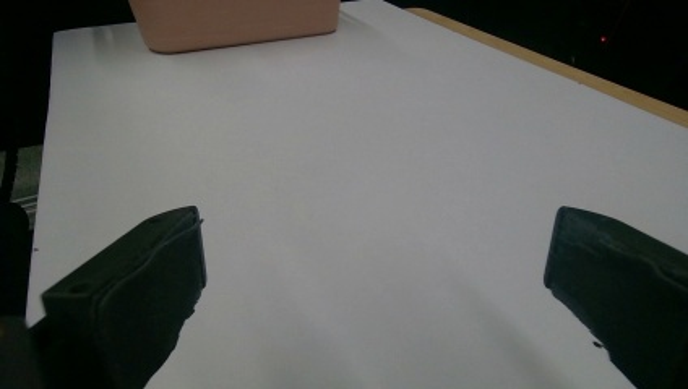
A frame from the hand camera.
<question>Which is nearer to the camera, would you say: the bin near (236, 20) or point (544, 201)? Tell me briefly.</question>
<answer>Depth-wise, of the bin near (236, 20) and point (544, 201), the nearer is point (544, 201).</answer>
